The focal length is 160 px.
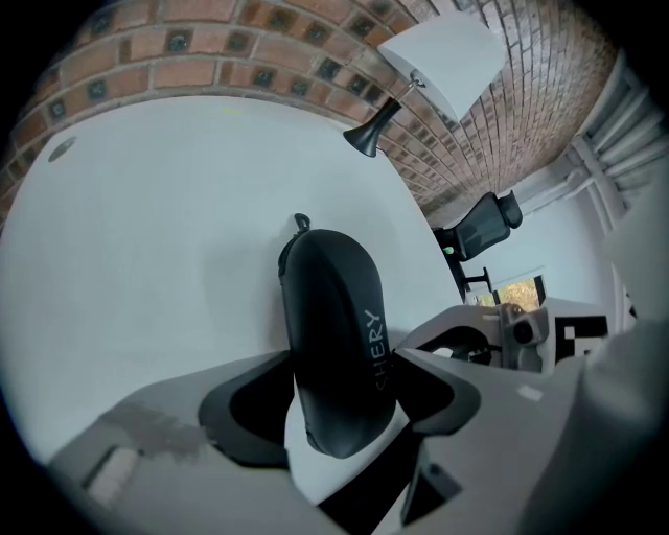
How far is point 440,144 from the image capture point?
0.493m

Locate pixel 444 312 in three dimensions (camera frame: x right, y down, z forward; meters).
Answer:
(0.102, 0.038, 0.131)

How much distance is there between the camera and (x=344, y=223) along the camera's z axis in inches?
8.06

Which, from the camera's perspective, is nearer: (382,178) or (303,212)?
(303,212)

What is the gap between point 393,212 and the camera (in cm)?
28.7

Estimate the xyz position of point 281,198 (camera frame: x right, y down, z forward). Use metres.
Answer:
(-0.064, -0.086, 0.166)

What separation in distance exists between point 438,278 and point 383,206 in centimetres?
19.0

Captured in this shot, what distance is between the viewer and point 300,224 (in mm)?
165

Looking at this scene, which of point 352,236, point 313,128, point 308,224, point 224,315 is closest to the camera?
point 224,315

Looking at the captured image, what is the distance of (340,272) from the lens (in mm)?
102

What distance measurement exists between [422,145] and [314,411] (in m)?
0.813

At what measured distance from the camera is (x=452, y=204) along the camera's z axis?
134.9cm

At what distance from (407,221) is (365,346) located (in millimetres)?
294

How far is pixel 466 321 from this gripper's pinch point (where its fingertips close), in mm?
109

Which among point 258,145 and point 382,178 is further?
point 382,178

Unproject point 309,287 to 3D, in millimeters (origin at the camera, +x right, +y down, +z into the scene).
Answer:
(-18, 10, 102)

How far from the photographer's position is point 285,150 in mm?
195

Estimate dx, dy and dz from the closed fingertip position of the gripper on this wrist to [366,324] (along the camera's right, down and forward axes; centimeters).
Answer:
(1.0, -2.1, -1.4)

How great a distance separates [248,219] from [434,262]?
348mm

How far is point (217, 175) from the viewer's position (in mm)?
131

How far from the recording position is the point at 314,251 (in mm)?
106

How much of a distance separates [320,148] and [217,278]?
0.270 meters

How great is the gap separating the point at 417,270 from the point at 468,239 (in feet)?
4.056

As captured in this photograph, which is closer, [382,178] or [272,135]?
[272,135]

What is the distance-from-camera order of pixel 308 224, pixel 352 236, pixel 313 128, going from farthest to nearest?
pixel 313 128 → pixel 352 236 → pixel 308 224

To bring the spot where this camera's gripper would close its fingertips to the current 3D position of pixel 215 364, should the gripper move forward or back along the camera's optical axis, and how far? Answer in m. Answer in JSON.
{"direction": "back", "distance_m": 0.021}

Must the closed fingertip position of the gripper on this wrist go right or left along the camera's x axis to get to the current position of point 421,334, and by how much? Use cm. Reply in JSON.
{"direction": "right", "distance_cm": 6.8}
